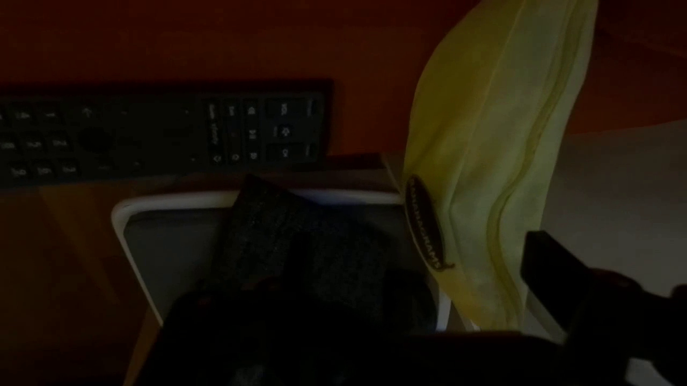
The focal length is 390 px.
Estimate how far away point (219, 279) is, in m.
0.470
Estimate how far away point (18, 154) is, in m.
0.166
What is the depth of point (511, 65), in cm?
17.0
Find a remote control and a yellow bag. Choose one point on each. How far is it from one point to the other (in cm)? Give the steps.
Remote control: at (160, 132), depth ≈ 17.8 cm
Yellow bag: at (488, 149), depth ≈ 17.8 cm
Difference in the image plane ≈ 14.8 cm
Depth difference = 17.8 - 17.8 = 0.0 cm
Total distance = √(difference in the image plane² + depth difference²) = √(14.8² + 0.0²) = 14.8 cm
